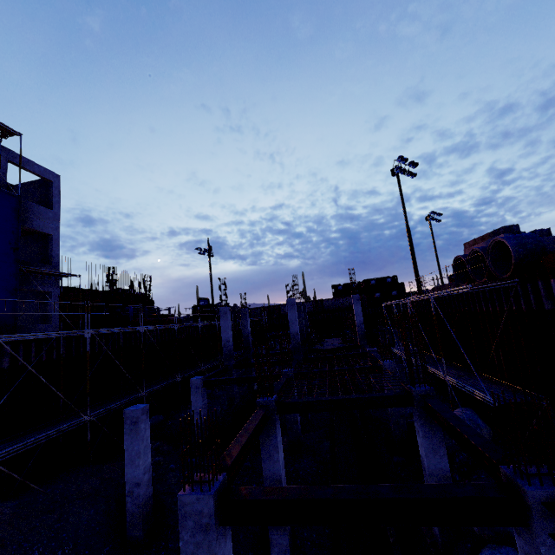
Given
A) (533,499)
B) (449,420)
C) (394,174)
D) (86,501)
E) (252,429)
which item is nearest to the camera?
(533,499)

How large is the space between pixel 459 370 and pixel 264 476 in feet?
35.7

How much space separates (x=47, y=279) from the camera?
61.0 feet

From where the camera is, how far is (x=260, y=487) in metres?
4.63

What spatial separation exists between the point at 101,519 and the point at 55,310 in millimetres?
13894

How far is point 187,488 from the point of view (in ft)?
15.0

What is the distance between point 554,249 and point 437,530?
43.1 feet

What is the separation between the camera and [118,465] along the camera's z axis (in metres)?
12.8

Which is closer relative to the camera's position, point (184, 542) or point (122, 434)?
point (184, 542)

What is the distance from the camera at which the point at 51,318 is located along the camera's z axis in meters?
18.5

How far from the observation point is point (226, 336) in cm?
2009

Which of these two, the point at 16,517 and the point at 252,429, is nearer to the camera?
the point at 252,429

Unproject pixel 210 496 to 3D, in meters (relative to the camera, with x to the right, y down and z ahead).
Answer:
(-1.05, 3.43, 4.35)

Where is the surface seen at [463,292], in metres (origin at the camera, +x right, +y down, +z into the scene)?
(8.98, 0.73, 13.39)

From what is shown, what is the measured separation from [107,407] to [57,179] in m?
16.9

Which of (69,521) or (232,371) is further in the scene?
(232,371)

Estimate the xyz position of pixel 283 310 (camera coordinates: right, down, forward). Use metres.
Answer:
(1.05, 6.08, 51.91)

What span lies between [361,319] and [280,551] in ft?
56.0

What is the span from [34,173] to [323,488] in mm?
24731

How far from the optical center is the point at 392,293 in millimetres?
48906

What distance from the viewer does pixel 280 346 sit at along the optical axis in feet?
47.8

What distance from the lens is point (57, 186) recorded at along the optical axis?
2031 cm

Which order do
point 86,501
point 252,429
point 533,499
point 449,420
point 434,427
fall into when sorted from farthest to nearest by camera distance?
point 86,501, point 434,427, point 252,429, point 449,420, point 533,499
